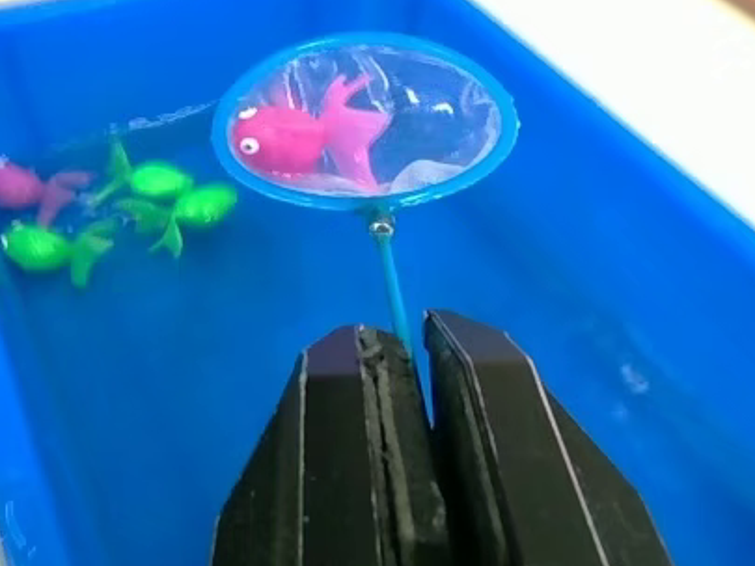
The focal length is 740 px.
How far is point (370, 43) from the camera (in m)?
0.21
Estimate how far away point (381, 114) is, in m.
0.19
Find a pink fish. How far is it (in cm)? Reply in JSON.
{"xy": [12, 185], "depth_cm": 25.6}
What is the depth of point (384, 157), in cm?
18.3
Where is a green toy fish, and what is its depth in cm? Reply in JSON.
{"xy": [32, 246], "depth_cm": 24.6}
